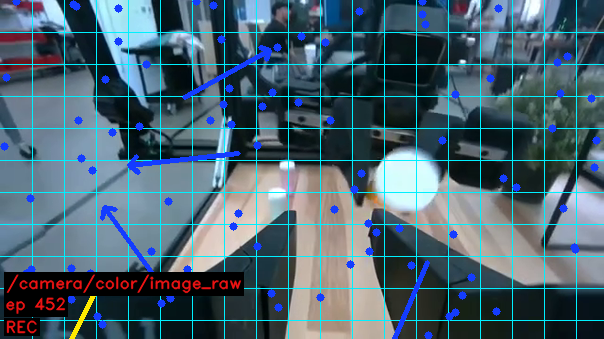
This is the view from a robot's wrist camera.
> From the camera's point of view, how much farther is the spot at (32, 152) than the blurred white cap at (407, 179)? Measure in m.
2.75 m.
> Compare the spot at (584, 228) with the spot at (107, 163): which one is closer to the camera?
The spot at (584, 228).
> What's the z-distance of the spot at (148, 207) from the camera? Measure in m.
2.07 m.
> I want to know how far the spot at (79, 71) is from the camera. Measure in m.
5.47 m.
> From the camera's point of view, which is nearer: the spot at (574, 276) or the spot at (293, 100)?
The spot at (293, 100).
